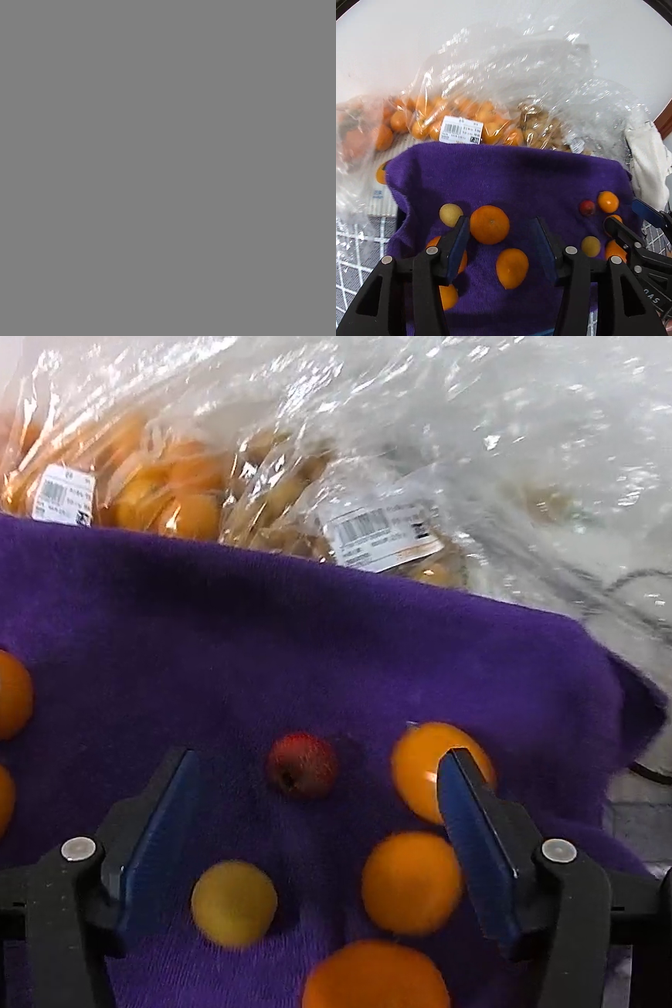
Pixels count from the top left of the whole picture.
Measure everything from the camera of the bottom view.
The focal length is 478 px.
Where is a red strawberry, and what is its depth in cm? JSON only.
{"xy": [300, 765], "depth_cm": 15.6}
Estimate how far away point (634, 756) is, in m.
0.169
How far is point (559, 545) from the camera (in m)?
0.224
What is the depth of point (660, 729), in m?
0.165
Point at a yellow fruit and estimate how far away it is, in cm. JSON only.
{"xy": [233, 904], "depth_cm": 12.4}
